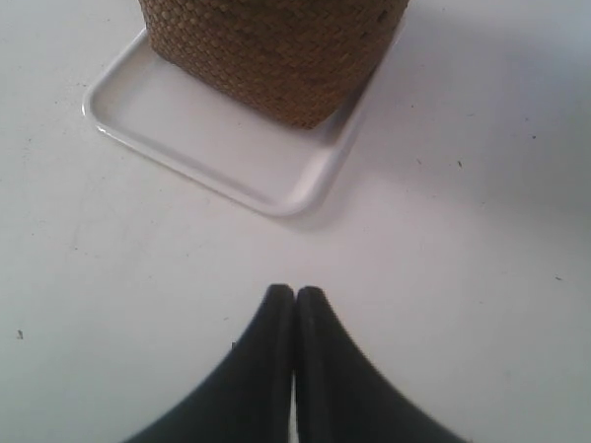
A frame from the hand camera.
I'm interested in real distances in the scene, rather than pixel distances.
As the crow flies, the spot at (340, 317) to the spot at (18, 241) is 22.2 centimeters.
From the spot at (9, 360) to the spot at (72, 290) it is 5.2 centimeters.
Comparing the spot at (101, 88) and the spot at (18, 241), the smaller distance from the camera belongs to the spot at (18, 241).
As far as I can tell, the spot at (484, 246) is 36.3 centimeters from the camera.
From where the picture was taken, the spot at (72, 290) is about 32.1 centimeters away.
The z-distance from the camera to the spot at (424, 372) is 32.1 centimeters.
The distance from the camera to the spot at (340, 317) is 33.0 centimeters.
